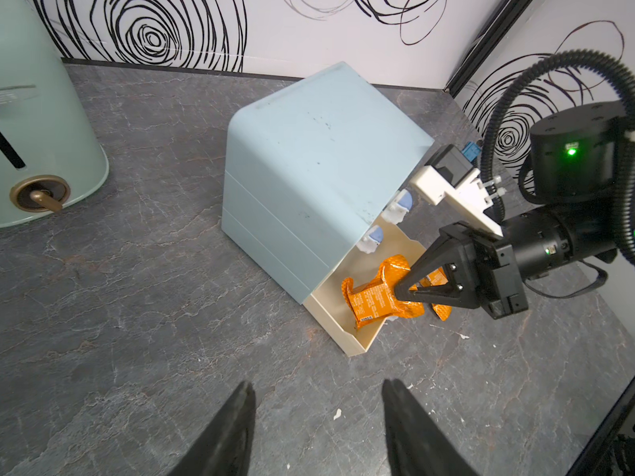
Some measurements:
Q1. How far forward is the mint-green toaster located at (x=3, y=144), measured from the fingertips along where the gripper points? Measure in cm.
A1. About 14.3 cm

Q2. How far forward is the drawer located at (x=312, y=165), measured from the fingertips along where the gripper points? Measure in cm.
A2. About 14.4 cm

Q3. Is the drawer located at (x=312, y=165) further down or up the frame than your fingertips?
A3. Up

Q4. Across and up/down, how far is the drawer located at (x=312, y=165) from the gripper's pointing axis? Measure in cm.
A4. Left by 0.5 cm / up by 4.4 cm

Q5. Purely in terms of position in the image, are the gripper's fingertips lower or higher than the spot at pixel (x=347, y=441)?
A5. Higher

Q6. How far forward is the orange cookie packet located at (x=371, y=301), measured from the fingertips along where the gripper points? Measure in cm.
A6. About 16.6 cm

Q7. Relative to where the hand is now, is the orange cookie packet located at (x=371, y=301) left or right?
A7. Right

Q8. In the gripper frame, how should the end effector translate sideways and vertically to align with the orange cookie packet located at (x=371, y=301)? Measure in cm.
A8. Right by 5.7 cm / down by 9.7 cm

